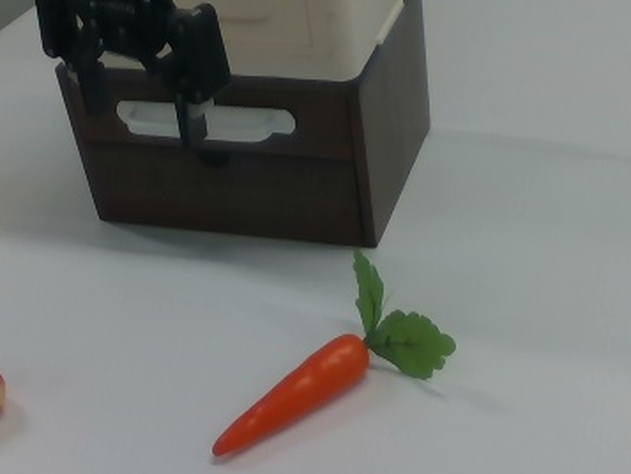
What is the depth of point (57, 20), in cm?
75.7
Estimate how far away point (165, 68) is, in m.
0.711
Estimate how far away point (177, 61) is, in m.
0.719
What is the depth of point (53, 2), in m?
0.747
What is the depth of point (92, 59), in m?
0.776
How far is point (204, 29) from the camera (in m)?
0.691
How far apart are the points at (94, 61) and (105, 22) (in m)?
0.061
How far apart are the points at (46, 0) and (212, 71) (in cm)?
13.2
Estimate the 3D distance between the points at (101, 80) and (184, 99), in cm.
10.0
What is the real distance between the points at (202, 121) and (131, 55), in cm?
6.5
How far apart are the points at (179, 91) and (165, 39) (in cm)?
3.7
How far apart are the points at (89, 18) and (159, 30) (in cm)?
5.4
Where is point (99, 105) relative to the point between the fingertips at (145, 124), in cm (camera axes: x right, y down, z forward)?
-3.7, -1.5, 1.8
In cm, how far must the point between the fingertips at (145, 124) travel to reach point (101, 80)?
4.9
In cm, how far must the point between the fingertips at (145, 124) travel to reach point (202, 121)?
5.9
